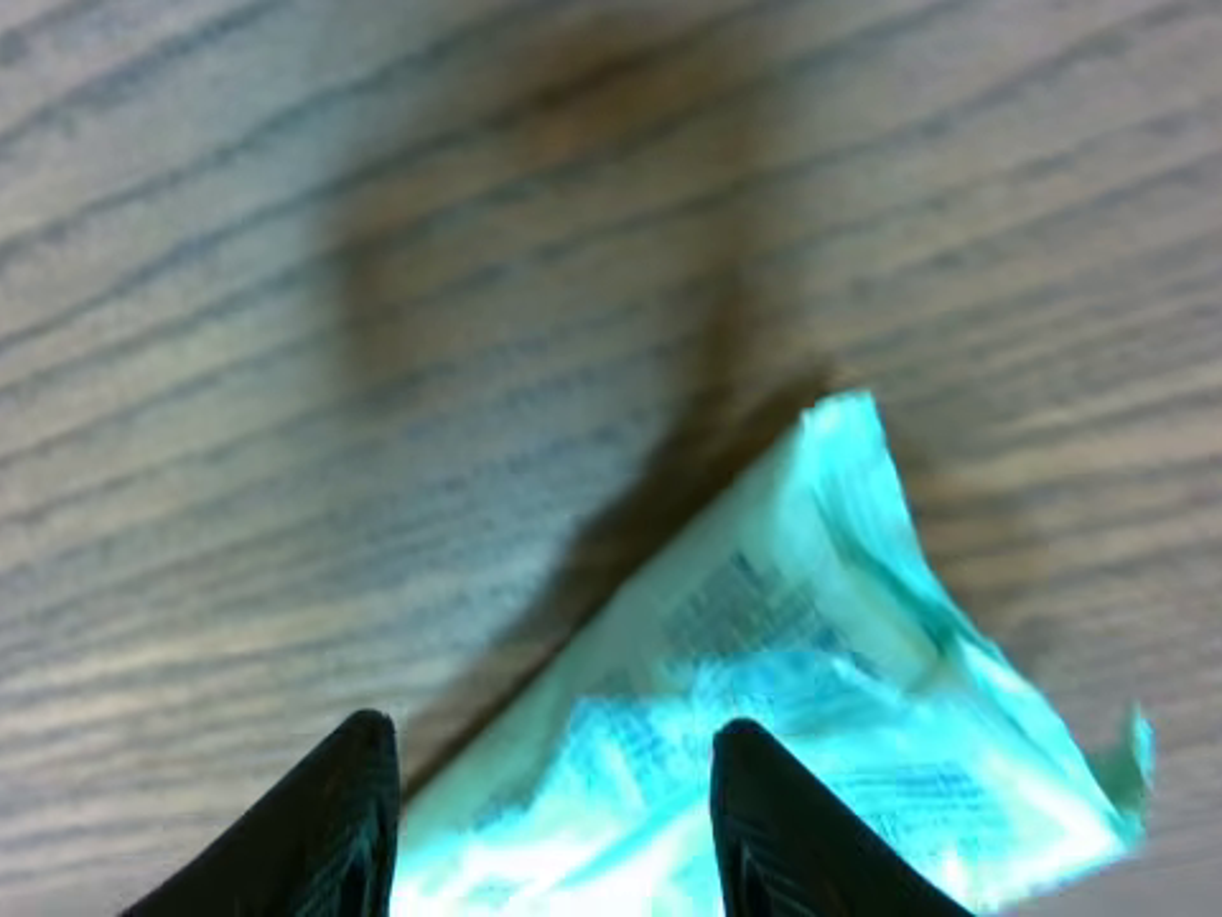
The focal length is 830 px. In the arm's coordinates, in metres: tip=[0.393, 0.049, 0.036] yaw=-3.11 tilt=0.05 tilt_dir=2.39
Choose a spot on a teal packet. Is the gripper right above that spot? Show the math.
Teal packet: pixel (787, 622)
Spot straight below the gripper: (553, 555)
Offset right in the image ≈ 0.030 m
Offset up in the image ≈ 0.005 m (as if seen from straight overhead; perspective puts the point's pixel below the landing spot)
Image right, in the arm's axes = (cos(yaw), sin(yaw)) = (cos(-3.11), sin(-3.11)) = (-1.000, -0.032)
Image up, in the arm's axes = (-sin(yaw), cos(yaw)) = (0.032, -1.000)
Move = offset right × image right + offset up × image up = 0.030 × (-1.000, -0.032) + 0.005 × (0.032, -1.000) = (-0.030, -0.006) m
New position = tip + move = (0.393, 0.049) + (-0.030, -0.006) = (0.363, 0.043) m
Length of the move = √((-0.030)² + (-0.006)²) = 0.031 m
Lined up (within 0.02 m)? 0.031 ≥ 0.02, so no
